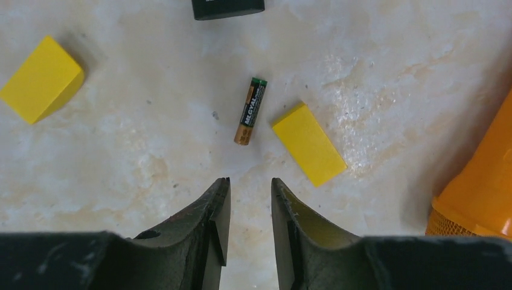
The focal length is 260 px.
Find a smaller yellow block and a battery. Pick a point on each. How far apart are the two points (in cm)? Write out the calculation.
Smaller yellow block: pixel (45, 83), depth ≈ 15.4 cm
Battery: pixel (258, 84), depth ≈ 15.5 cm
Difference in the image plane ≈ 12.7 cm
Depth difference = 15.5 − 15.4 = 0.1 cm
Straight-line distance = √(difference in the image plane² + depth difference²) = √(12.7² + 0.1²) = 12.7 cm
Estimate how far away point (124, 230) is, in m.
0.20
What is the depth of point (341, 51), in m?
0.16
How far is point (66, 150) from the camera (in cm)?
18.3
